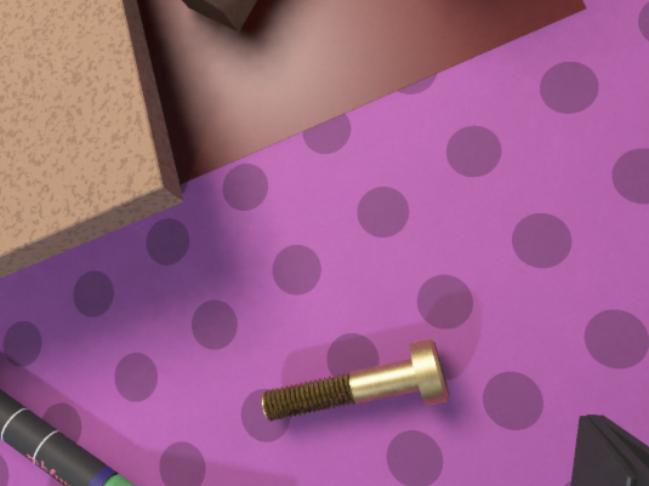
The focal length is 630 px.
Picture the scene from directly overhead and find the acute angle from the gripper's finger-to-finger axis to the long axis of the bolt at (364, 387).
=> 12 degrees.
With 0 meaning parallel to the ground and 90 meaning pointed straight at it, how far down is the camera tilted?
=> 77 degrees.
